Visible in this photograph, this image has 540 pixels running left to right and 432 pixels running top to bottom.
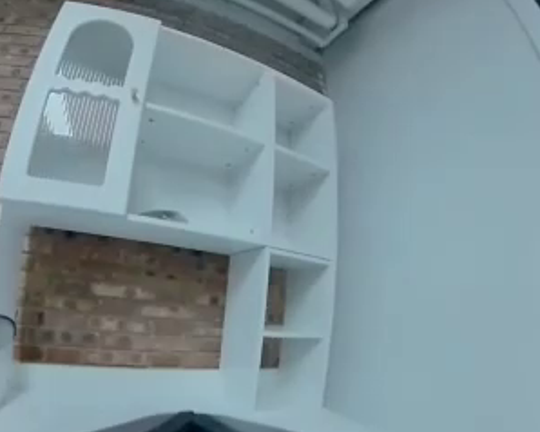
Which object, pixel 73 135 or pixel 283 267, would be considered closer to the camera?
pixel 73 135

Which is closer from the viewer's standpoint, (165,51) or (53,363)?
(53,363)

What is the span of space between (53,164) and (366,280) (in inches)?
45.32

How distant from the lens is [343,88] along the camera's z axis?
1.48 metres

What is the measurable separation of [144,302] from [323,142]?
88.0cm

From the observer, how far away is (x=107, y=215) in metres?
0.55

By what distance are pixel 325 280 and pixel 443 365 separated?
48.4 centimetres

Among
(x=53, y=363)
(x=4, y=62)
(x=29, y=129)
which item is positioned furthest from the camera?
(x=4, y=62)

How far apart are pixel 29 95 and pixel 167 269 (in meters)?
0.66

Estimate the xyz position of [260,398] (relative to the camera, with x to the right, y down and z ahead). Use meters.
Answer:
(-0.010, 0.600, 0.787)

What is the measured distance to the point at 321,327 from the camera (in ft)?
2.85

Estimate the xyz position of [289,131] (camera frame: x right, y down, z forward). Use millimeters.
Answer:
(88, -371, 1244)

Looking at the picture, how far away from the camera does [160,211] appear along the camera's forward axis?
0.72 m

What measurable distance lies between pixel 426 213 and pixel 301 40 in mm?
1257

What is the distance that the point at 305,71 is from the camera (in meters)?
1.57

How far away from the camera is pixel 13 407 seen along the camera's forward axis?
354 millimetres

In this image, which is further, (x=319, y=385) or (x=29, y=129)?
(x=319, y=385)

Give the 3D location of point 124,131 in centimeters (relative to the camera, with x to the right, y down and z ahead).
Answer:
(-33.8, -21.8, 60.6)

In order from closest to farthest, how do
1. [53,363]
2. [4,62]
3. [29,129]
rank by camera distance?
[29,129] < [53,363] < [4,62]

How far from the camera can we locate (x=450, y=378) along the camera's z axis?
0.73m

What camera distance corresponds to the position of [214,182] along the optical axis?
3.271ft

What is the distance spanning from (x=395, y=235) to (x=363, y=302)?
0.29 m

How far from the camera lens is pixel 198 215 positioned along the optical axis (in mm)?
930
